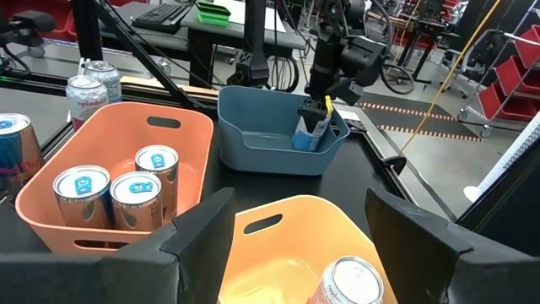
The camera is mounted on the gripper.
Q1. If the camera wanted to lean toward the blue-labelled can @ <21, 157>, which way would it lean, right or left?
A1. left

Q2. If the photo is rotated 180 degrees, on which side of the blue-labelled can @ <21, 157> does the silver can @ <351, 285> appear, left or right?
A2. left

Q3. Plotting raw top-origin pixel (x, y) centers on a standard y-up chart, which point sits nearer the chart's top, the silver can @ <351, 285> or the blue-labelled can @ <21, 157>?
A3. the silver can

